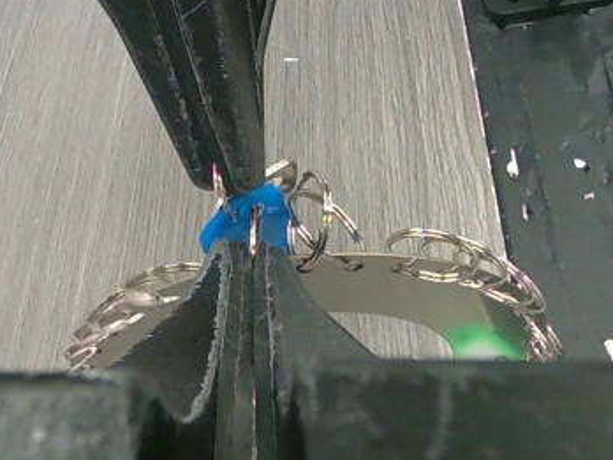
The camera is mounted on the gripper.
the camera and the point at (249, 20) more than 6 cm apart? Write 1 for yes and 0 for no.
1

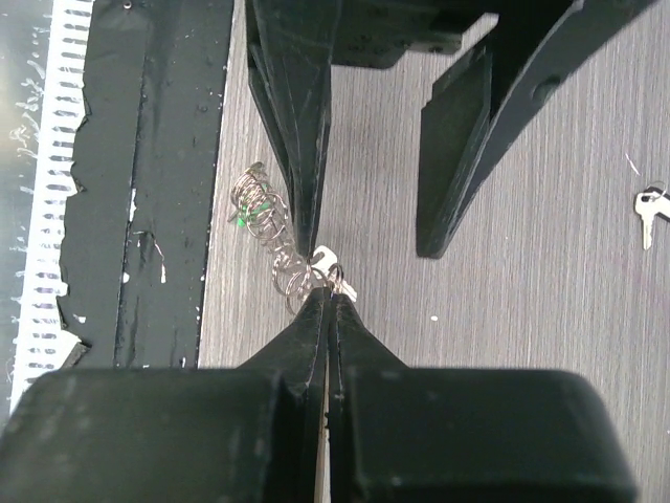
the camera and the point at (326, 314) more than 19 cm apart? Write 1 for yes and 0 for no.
0

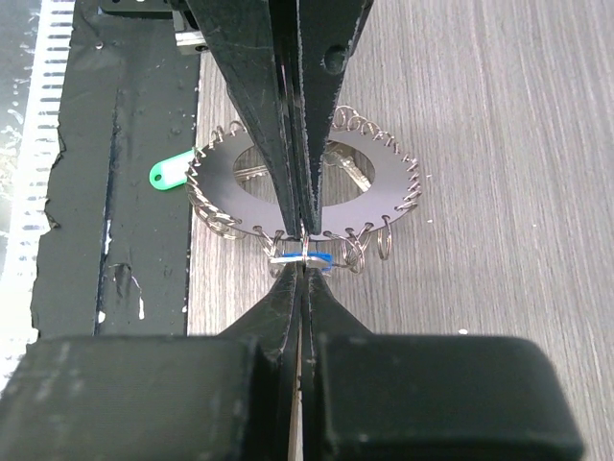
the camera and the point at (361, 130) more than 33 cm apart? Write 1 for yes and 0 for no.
0

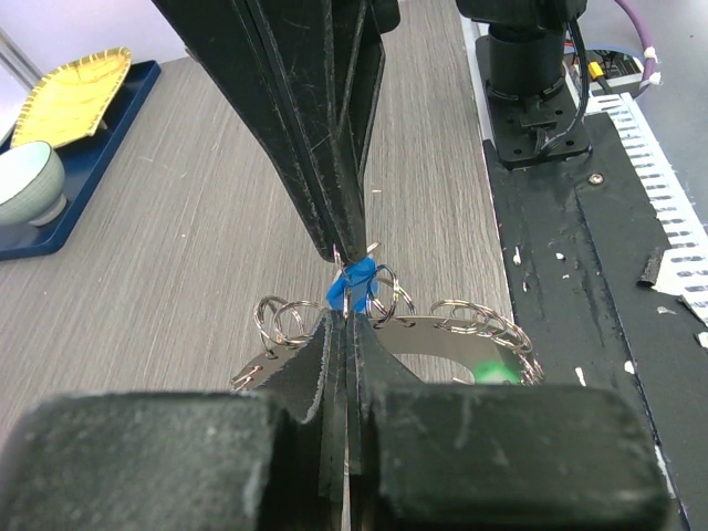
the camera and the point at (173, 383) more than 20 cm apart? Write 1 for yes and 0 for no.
1

